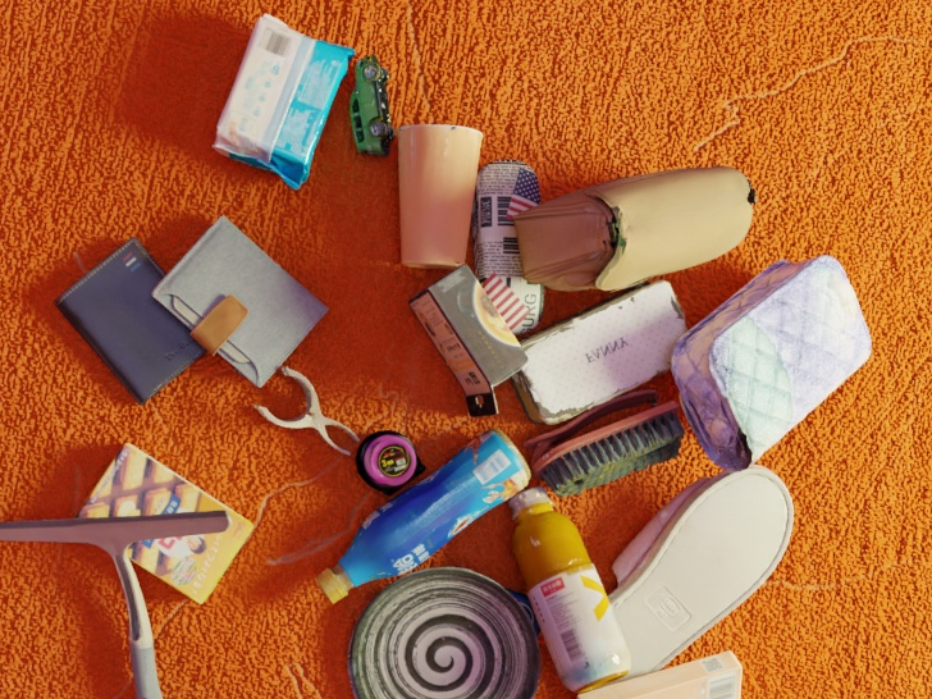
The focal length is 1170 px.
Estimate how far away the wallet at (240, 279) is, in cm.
106.4
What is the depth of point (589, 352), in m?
1.076
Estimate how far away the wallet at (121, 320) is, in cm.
106.8
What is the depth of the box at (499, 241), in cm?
110.3
